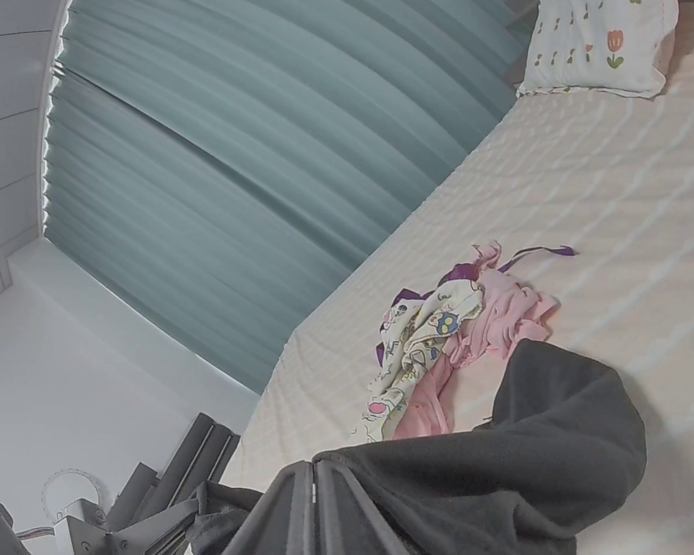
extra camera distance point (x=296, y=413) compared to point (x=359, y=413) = 0.9ft
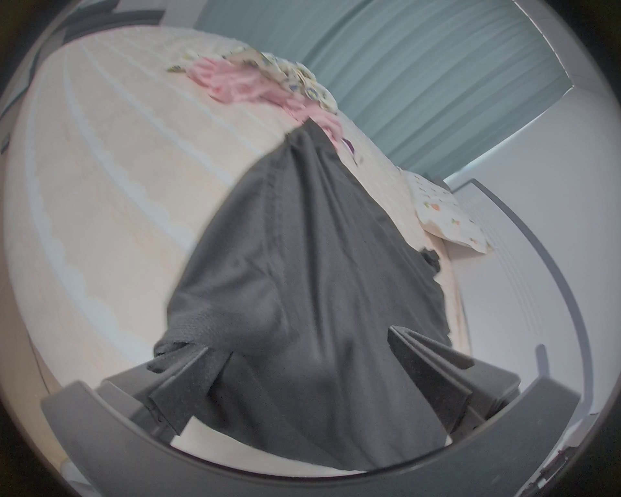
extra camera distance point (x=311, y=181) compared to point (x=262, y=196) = 0.2ft
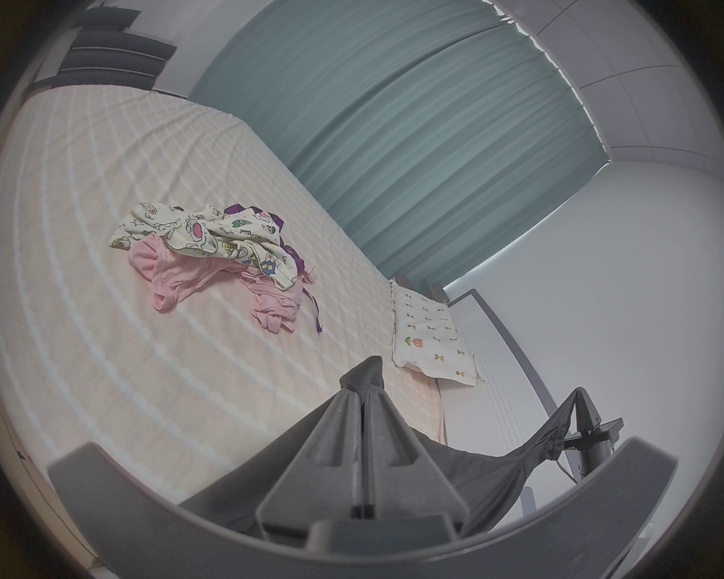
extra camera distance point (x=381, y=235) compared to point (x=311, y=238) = 2.5ft
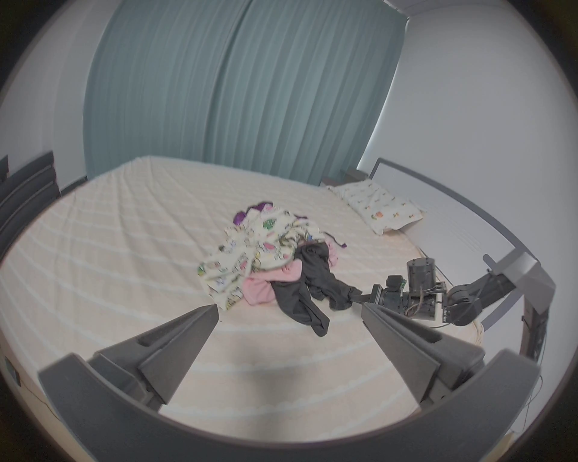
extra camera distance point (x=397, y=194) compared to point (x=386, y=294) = 2.5ft
